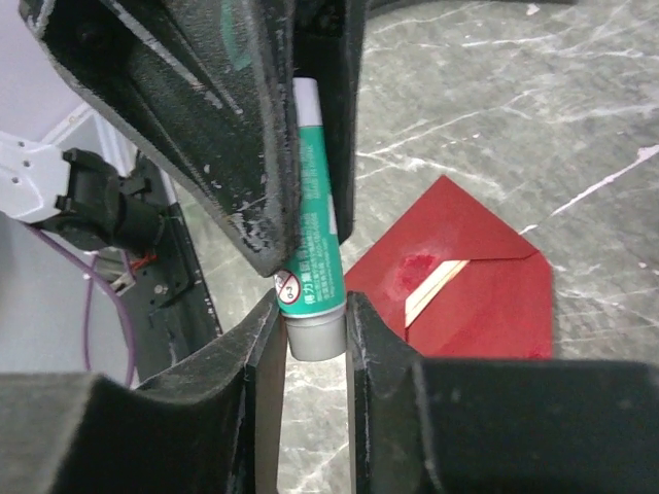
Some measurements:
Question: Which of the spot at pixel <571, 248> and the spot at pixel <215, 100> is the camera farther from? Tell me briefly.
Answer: Probably the spot at pixel <571, 248>.

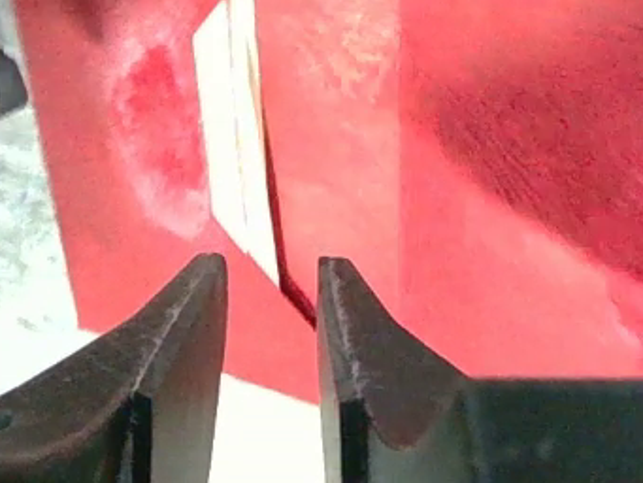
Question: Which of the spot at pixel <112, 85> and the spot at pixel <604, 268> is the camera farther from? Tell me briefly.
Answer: Probably the spot at pixel <112, 85>.

